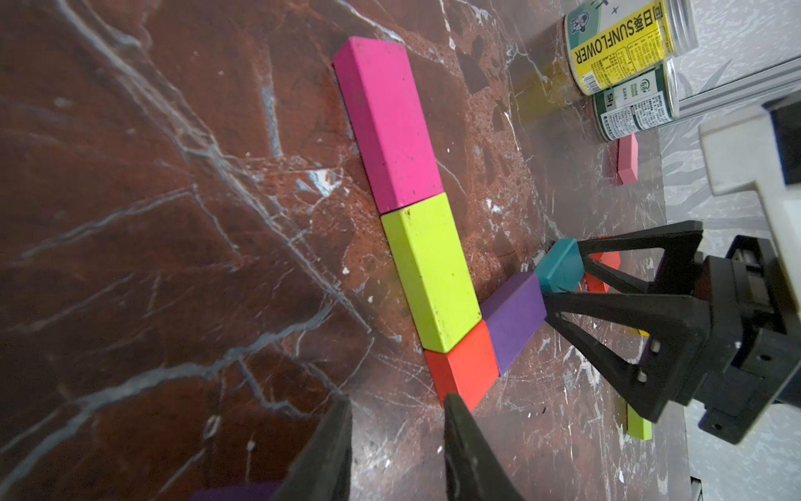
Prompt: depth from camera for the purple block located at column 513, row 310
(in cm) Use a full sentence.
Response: The purple block located at column 513, row 310 sits 15.3 centimeters from the camera.

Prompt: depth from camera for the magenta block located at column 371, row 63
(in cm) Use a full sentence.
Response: The magenta block located at column 371, row 63 sits 10.5 centimeters from the camera.

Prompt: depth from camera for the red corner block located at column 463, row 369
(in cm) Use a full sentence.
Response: The red corner block located at column 463, row 369 sits 12.3 centimeters from the camera.

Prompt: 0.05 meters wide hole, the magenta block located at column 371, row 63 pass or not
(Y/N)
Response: Y

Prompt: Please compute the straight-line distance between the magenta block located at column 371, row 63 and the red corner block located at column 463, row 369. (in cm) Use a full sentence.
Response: Between the magenta block located at column 371, row 63 and the red corner block located at column 463, row 369, the distance is 12.2 centimeters.

